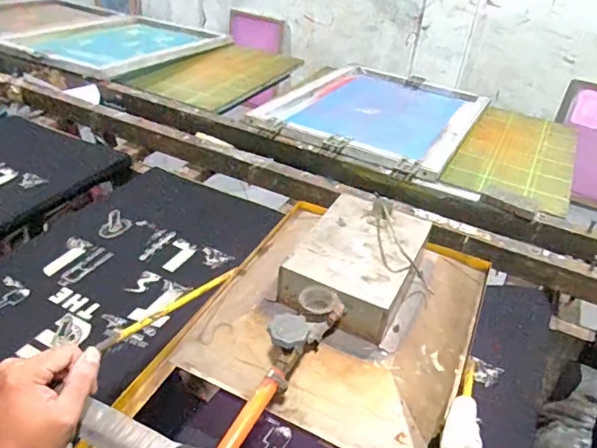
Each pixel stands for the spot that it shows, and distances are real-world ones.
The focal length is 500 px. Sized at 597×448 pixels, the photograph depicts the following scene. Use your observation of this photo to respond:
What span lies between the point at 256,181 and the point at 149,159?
12.14 inches

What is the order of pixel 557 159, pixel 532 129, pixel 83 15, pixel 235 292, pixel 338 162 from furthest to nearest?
pixel 83 15 > pixel 532 129 > pixel 557 159 > pixel 338 162 > pixel 235 292

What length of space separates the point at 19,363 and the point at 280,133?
0.94 m

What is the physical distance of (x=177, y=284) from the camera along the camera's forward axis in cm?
86.6

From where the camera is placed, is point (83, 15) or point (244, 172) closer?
point (244, 172)

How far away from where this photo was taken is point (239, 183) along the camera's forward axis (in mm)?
1143

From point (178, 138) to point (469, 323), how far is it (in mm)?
826

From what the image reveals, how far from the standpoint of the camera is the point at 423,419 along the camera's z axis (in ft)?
1.96

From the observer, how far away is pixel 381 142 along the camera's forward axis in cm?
135.6

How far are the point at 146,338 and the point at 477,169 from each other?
94.2 cm

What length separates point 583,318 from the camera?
0.93 meters

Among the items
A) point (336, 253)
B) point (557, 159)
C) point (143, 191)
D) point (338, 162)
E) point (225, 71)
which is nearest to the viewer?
point (336, 253)

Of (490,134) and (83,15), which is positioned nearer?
(490,134)

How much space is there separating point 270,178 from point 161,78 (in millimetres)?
742

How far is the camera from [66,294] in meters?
0.82

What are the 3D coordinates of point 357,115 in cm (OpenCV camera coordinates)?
(17.3, -31.9, 146.6)

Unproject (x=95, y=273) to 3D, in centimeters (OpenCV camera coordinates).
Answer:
(-35.4, 8.5, 86.8)

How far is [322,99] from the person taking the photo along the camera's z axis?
152.4 cm

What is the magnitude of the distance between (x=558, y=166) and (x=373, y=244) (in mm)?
891

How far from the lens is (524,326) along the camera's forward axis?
0.91 meters

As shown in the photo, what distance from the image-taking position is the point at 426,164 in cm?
116.8

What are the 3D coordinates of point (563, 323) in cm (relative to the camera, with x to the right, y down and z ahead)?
(47.9, 17.9, 90.3)

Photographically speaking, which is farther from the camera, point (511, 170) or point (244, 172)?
point (511, 170)
